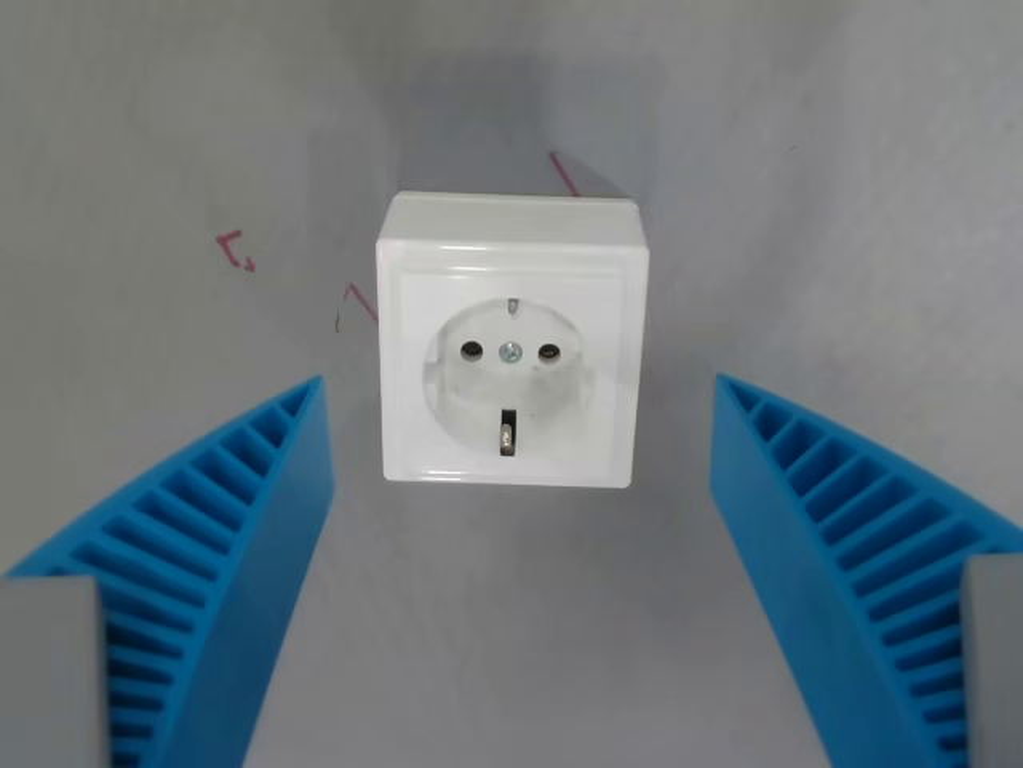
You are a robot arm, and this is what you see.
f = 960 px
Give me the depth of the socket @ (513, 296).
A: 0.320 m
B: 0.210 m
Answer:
B
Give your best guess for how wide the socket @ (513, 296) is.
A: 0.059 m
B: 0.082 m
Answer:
A
